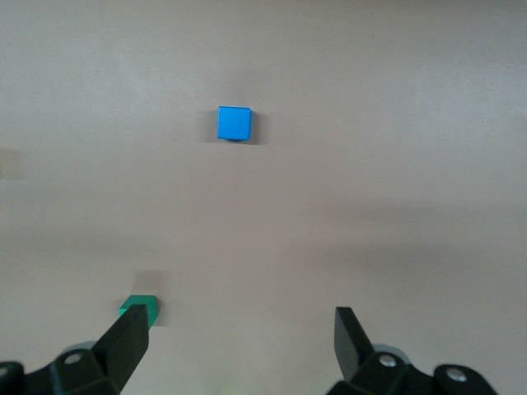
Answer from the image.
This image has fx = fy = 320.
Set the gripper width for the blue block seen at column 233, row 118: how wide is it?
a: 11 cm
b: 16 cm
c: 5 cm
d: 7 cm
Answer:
c: 5 cm
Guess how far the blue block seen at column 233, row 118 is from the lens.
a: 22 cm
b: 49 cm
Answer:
b: 49 cm
